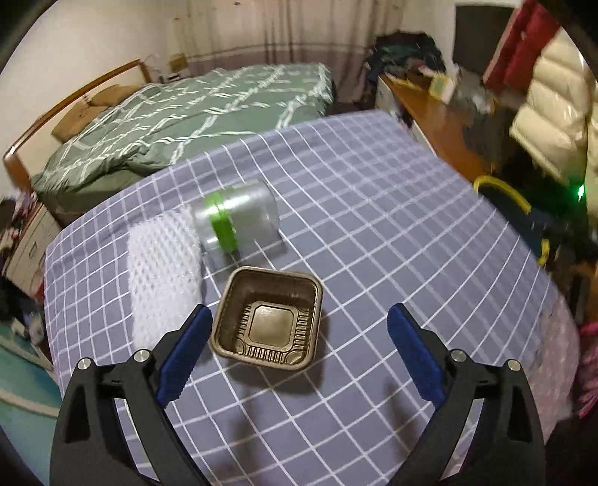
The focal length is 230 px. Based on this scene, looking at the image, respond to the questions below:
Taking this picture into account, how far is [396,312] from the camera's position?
0.095 meters

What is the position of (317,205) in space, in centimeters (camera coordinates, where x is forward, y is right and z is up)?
(24.0, 2.3, 4.3)

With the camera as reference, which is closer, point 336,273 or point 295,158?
point 336,273

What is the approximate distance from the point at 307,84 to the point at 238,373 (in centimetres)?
135.9

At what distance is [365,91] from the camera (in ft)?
7.174

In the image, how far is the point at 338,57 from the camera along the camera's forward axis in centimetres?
192.5

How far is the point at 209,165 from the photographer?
0.266 meters

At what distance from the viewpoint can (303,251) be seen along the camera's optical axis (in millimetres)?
207

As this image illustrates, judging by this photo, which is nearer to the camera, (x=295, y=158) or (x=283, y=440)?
(x=283, y=440)

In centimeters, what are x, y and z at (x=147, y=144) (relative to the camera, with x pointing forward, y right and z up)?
(73.1, -60.9, 41.7)

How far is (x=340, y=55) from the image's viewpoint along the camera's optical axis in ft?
6.228

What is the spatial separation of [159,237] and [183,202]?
54 mm

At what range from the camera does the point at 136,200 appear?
23.7 centimetres

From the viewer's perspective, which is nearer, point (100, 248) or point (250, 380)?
point (250, 380)

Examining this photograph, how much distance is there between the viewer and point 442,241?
20.9 cm

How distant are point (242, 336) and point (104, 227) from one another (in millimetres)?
236

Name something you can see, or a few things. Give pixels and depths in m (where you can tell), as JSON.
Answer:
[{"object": "green band", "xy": [223, 223]}, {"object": "brown square plastic tray", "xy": [267, 318], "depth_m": 0.156}, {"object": "white foam net", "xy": [163, 269]}, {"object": "checked tablecloth", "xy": [374, 232], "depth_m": 0.218}]

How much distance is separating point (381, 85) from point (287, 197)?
1.882m
